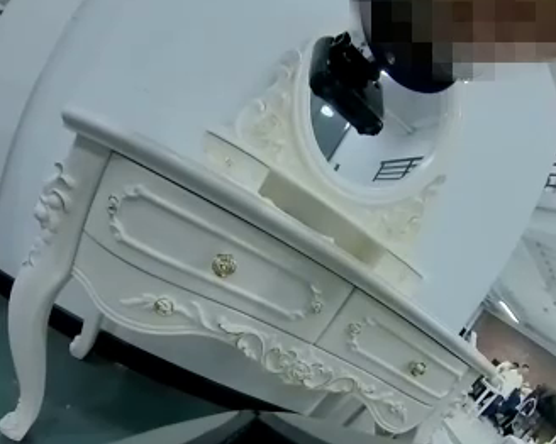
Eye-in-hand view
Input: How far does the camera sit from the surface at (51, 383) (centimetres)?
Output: 50
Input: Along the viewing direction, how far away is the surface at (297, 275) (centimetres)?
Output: 36
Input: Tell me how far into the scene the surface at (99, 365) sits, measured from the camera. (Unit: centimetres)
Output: 68
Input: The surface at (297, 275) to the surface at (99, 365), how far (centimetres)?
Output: 84
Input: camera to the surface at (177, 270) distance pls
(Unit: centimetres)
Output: 31
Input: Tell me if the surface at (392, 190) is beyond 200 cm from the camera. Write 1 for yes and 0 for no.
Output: 0
